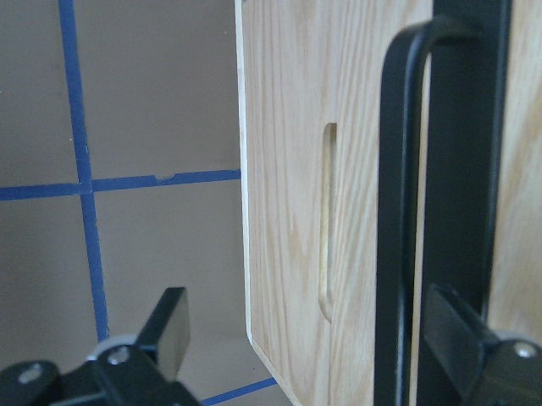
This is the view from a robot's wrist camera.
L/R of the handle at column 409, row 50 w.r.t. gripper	right
